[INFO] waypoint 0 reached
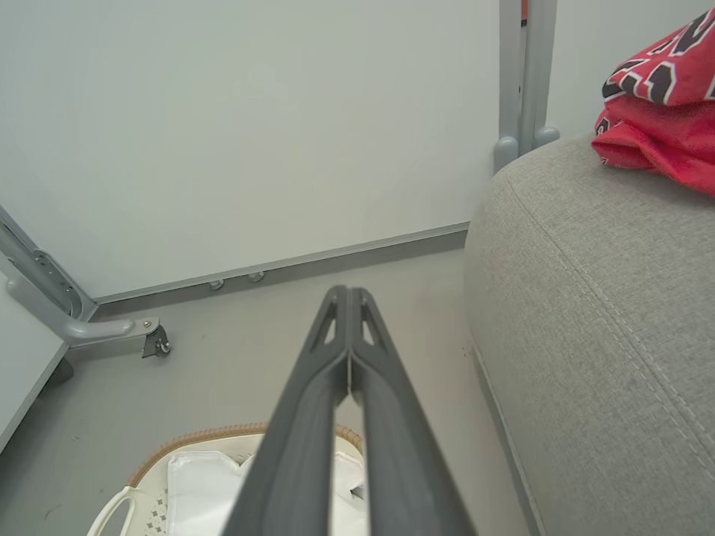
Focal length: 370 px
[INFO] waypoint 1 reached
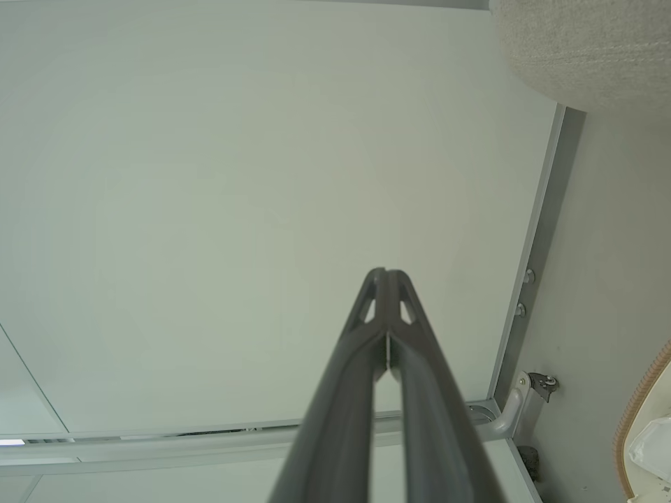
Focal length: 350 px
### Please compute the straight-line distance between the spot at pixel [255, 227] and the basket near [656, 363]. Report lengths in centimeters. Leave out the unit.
68.3

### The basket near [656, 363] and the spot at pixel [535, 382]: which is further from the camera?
spot at pixel [535, 382]

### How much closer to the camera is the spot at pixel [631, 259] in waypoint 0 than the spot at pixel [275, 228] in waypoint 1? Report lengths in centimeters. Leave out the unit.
48.9

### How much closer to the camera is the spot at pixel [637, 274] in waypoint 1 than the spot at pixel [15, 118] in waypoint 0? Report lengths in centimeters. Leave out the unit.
9.4

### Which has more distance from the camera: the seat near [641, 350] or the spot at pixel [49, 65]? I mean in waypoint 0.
spot at pixel [49, 65]

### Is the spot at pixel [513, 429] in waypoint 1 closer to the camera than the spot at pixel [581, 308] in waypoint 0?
no

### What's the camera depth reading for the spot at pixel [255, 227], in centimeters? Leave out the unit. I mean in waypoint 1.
73.4

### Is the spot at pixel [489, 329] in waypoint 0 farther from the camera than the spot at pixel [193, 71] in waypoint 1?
no

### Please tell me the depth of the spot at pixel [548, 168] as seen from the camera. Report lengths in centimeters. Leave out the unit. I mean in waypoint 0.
35.8

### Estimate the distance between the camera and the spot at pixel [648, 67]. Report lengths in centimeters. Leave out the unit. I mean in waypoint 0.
26.9

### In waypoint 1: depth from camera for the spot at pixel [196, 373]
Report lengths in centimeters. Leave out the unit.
90.0

